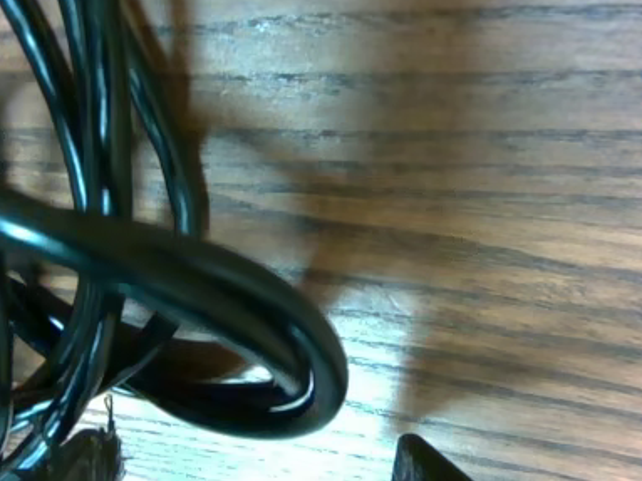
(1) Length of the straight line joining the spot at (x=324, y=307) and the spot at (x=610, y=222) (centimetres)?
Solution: Approximately 4.7cm.
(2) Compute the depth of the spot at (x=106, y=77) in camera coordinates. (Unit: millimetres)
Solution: Roughly 79mm from the viewpoint.
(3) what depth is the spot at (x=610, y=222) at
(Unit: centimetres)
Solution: Depth: 8.8cm.
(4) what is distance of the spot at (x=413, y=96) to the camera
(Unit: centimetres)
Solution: About 8.2cm.
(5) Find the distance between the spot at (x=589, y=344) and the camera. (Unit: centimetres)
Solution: I'd say 9.6cm.
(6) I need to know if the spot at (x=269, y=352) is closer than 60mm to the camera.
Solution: no
